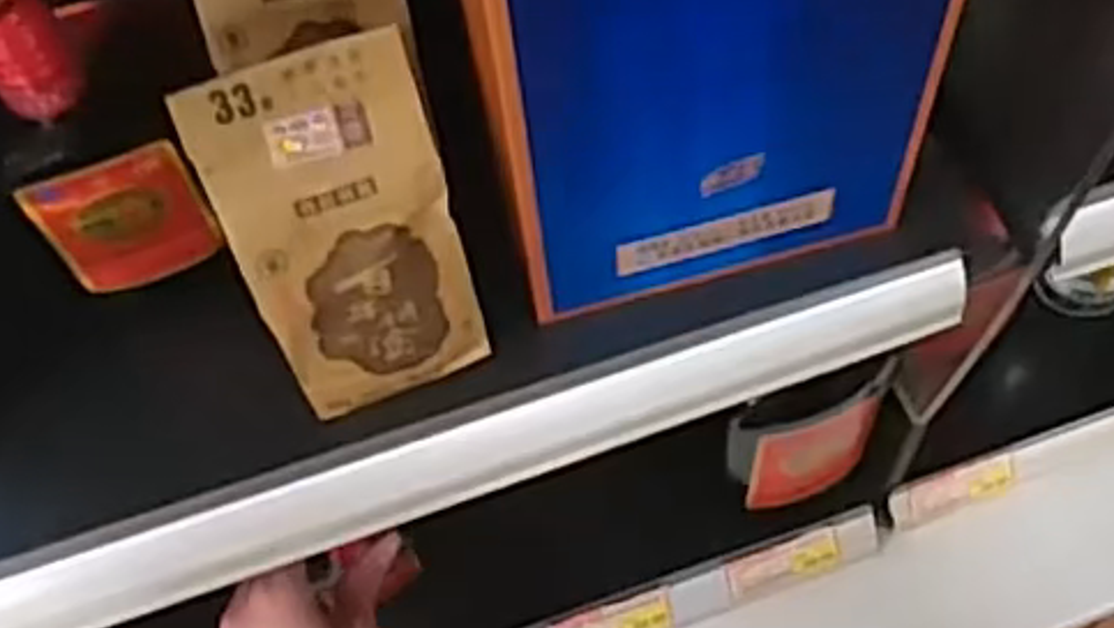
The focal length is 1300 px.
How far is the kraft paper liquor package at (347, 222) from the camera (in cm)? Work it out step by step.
Endpoints: (278, 57), (391, 397)
True size ≈ 11.7 cm
Size in pixels = √((391 − 278)² + (397 − 57)²) = 358 px
Distance = focal length × true size / size in pixels = 1300 × 11.7 / 358 = 42.5 cm
